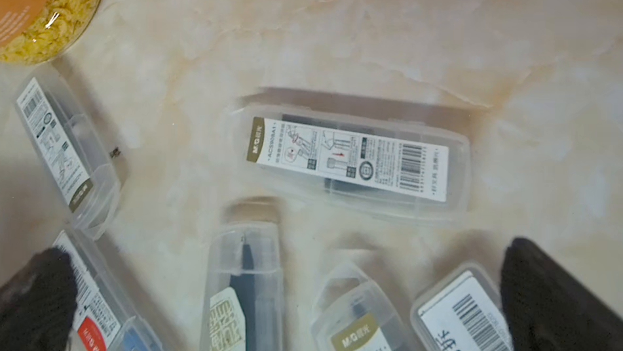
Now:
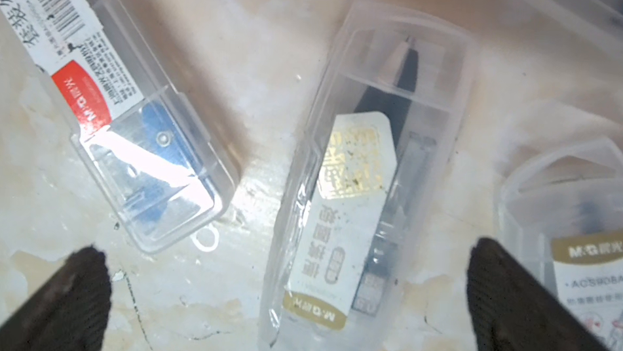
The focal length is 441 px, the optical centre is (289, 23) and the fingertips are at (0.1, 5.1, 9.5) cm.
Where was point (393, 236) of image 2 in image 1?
out of view
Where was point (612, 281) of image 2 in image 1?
out of view
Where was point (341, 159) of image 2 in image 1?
[218, 327]
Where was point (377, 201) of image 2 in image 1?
[241, 349]
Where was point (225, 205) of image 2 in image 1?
out of view
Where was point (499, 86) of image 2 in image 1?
[303, 251]
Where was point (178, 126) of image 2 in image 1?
[143, 342]
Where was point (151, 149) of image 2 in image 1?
out of view
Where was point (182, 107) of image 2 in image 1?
[144, 328]
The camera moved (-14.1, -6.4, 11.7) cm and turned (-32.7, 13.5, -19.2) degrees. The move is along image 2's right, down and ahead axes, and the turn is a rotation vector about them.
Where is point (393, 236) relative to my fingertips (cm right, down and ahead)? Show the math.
Same point in image 1: out of view, so can't triangulate
Estimated depth ≈ 15.4 cm
Right of the camera ≈ 3.7 cm
Down from the camera ≈ 6.9 cm
Offset = (right, down, depth) - fingertips = (3.7, 6.9, 15.4) - (0.1, 5.1, 9.5) = (3.6, 1.8, 5.9) cm
Between the fingers? no
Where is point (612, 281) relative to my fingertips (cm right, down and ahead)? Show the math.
Same point in image 1: out of view, so can't triangulate
Estimated depth ≈ 13.4 cm
Right of the camera ≈ 9.9 cm
Down from the camera ≈ 7.3 cm
Offset = (right, down, depth) - fingertips = (9.9, 7.3, 13.4) - (0.1, 5.1, 9.5) = (9.8, 2.2, 3.9) cm
Between the fingers? no
